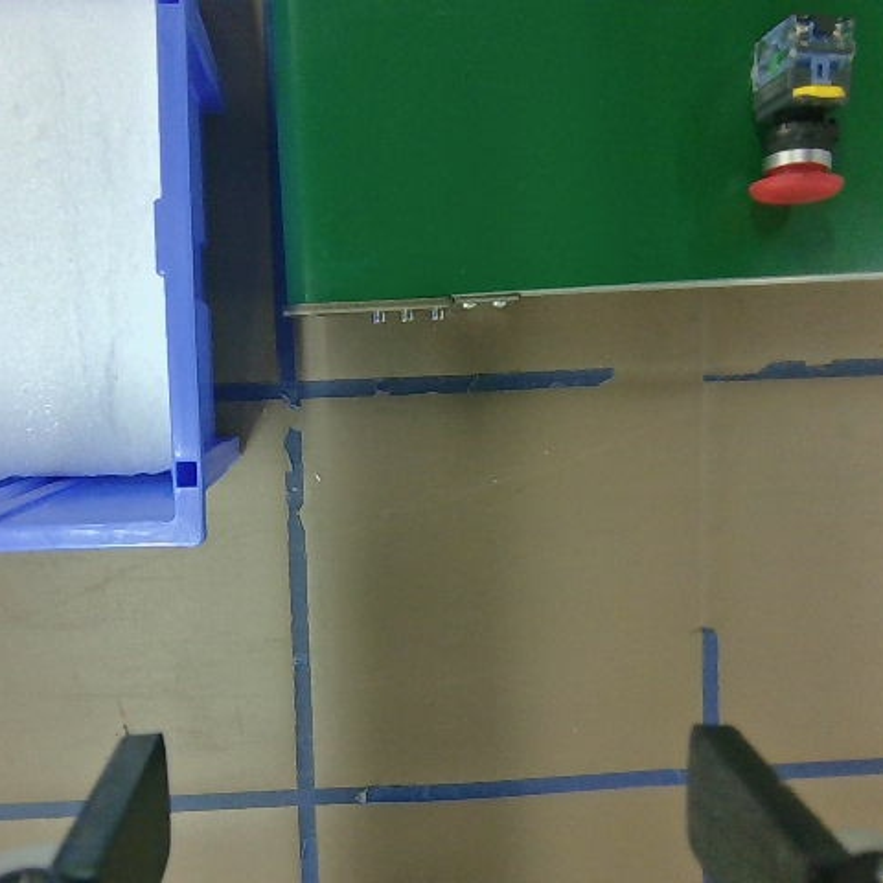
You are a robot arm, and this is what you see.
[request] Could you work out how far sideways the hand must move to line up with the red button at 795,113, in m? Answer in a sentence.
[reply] The left/right gap between the gripper fingers and the red button at 795,113 measures 0.182 metres right.
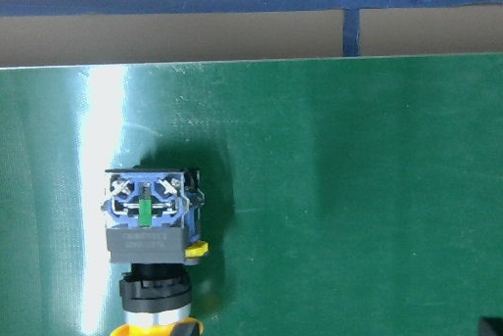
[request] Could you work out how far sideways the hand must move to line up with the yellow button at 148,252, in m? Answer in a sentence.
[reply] The left/right gap between the gripper fingers and the yellow button at 148,252 measures 0.078 metres left.
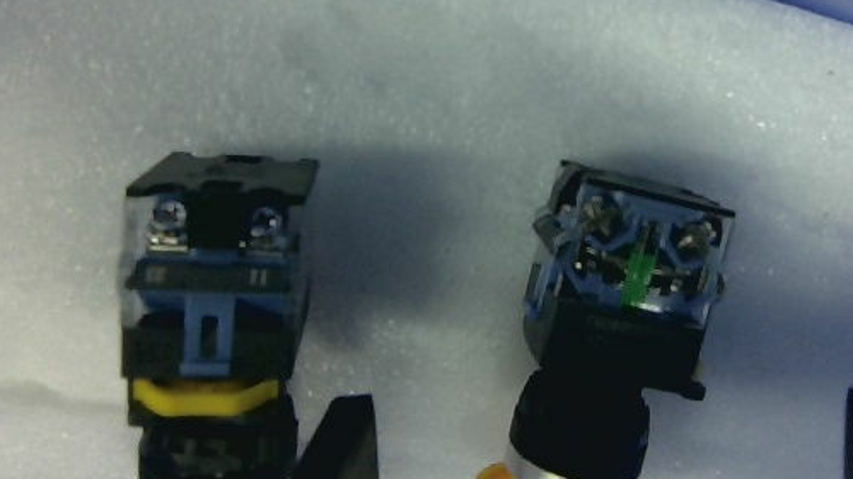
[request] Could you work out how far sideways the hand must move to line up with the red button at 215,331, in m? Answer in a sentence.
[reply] The left/right gap between the gripper fingers and the red button at 215,331 measures 0.070 metres left.
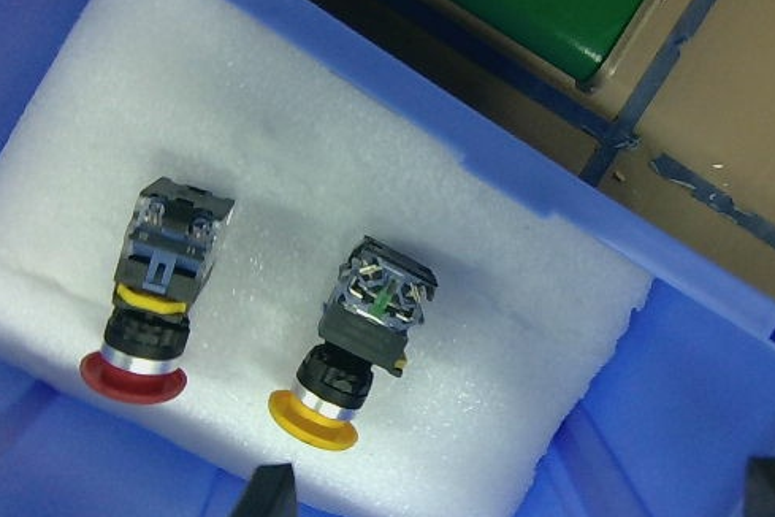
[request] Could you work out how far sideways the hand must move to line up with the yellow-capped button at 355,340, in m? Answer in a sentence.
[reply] The left/right gap between the gripper fingers and the yellow-capped button at 355,340 measures 0.052 metres left.
